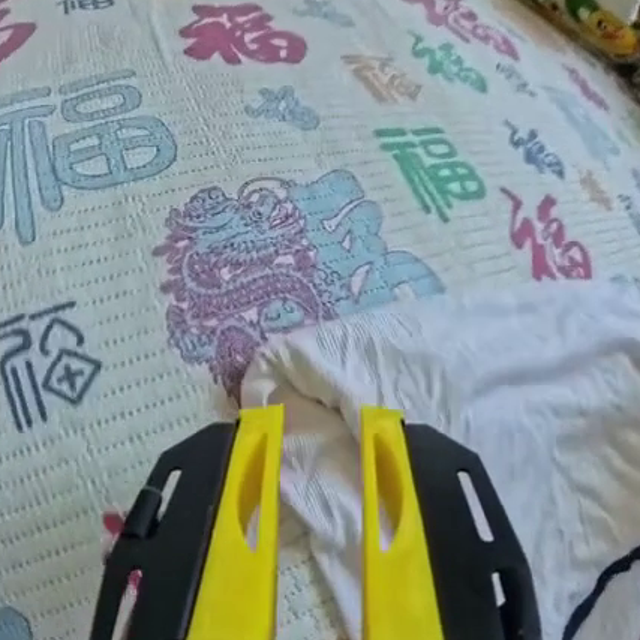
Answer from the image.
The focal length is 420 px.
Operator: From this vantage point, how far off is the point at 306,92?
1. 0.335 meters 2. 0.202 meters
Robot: 1
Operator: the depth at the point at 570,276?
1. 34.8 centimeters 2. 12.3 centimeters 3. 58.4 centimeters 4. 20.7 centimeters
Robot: 1
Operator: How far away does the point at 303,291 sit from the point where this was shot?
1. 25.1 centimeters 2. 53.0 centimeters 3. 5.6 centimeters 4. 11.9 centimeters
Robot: 1
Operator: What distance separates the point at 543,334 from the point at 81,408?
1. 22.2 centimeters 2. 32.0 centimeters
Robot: 2
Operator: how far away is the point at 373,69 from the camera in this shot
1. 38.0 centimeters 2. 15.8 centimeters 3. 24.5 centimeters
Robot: 1
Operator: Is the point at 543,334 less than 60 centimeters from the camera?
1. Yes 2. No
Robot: 1
